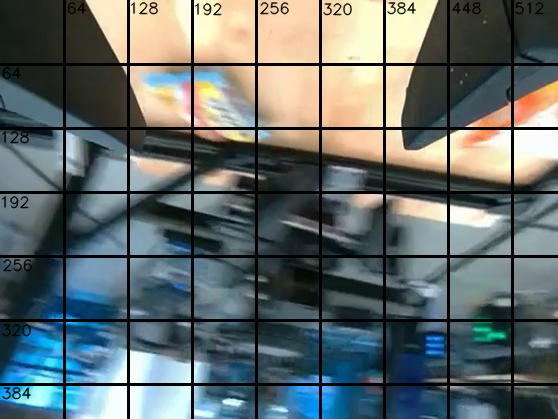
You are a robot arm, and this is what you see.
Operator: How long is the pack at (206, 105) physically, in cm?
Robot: 14.7 cm
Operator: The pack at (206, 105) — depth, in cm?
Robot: 48.2 cm
